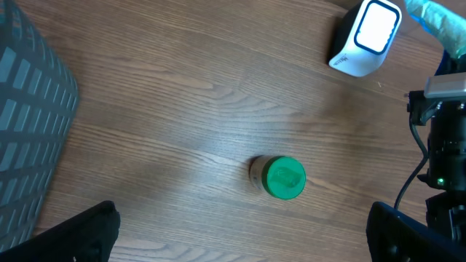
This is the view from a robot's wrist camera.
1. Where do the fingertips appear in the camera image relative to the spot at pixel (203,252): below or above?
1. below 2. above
2
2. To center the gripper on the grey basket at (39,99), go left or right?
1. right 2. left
2
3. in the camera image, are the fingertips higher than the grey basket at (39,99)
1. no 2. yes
1
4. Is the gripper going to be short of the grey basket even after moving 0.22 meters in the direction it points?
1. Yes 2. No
2
